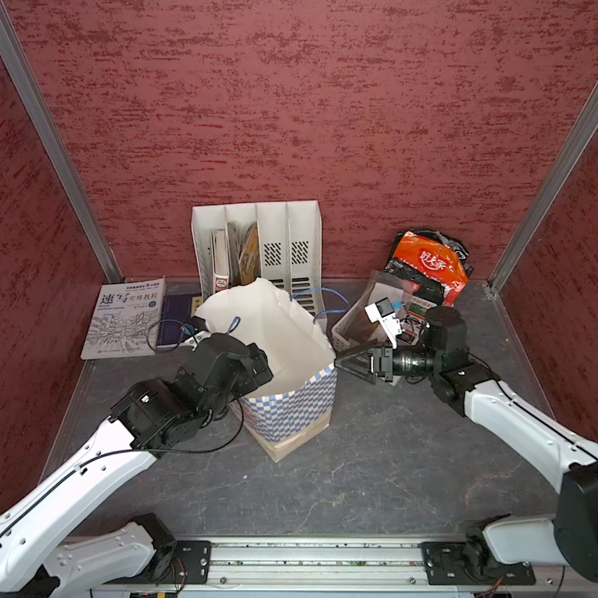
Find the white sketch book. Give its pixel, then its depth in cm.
(126, 318), 111.7 cm
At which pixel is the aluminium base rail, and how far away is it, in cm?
(232, 564), 76.6 cm
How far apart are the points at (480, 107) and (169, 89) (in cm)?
67.2
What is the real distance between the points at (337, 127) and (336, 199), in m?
0.193
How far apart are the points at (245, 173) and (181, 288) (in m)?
0.415
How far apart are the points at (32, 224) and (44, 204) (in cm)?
7.1
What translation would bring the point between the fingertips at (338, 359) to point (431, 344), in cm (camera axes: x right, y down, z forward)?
14.8, -3.3, -8.0
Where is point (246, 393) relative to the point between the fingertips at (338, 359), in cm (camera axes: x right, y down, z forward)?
-16.0, 4.0, -13.0
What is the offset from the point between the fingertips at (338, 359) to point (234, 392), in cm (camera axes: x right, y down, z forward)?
-17.5, 3.5, -15.3
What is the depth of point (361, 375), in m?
0.685
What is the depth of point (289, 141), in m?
0.924
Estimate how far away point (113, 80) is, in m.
0.828
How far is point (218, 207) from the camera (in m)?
1.036
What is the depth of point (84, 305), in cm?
109.5
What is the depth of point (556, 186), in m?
0.995
